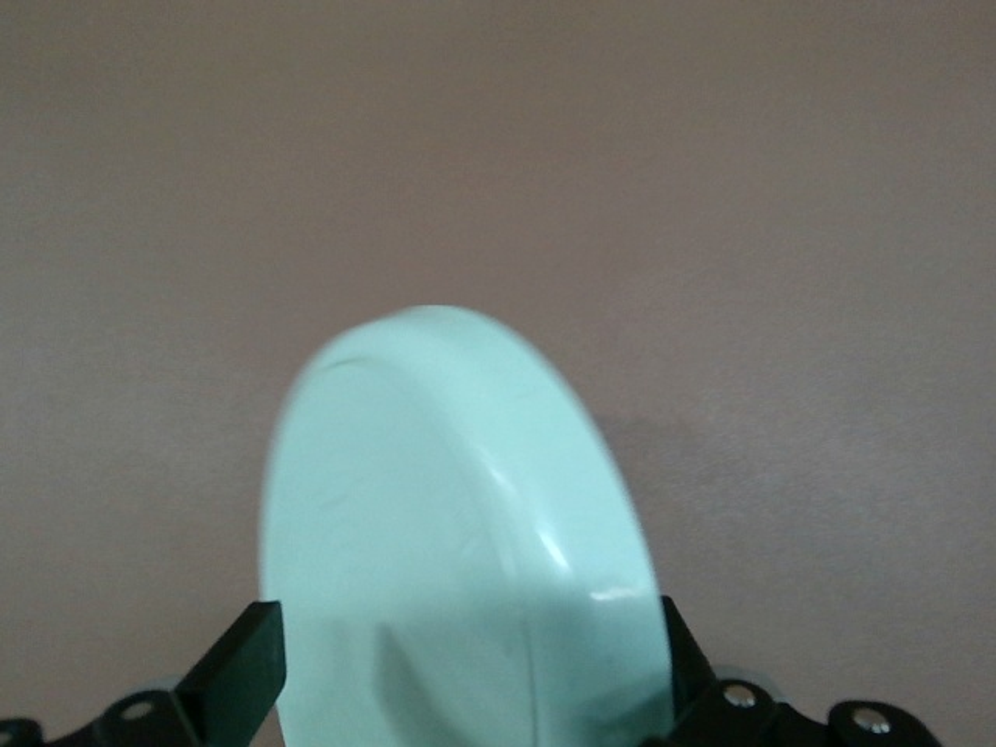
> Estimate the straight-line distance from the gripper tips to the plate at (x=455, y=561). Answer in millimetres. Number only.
32
